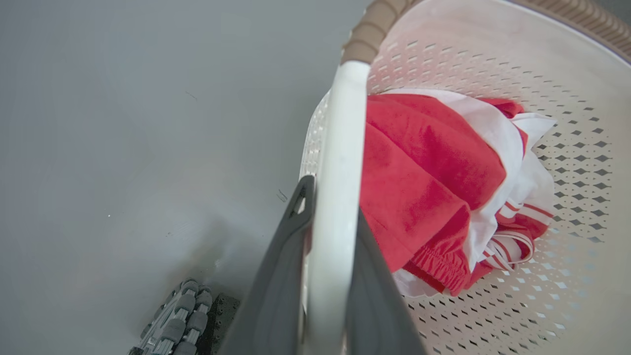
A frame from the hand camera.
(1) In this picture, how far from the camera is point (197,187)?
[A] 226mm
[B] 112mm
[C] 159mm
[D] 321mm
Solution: [A] 226mm
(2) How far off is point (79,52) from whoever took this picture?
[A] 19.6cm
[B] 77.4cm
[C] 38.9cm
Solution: [A] 19.6cm
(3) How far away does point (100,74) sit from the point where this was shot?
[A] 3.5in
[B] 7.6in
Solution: [B] 7.6in
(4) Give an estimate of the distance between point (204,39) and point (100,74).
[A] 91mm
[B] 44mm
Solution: [A] 91mm
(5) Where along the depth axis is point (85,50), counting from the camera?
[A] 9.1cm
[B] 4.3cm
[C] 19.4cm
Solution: [C] 19.4cm
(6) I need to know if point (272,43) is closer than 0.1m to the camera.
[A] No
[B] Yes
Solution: [A] No
